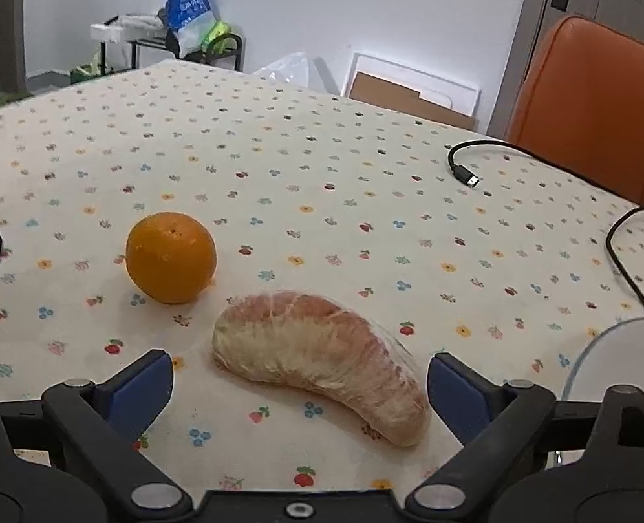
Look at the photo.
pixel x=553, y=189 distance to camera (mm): 377
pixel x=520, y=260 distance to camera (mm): 278
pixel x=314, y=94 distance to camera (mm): 473
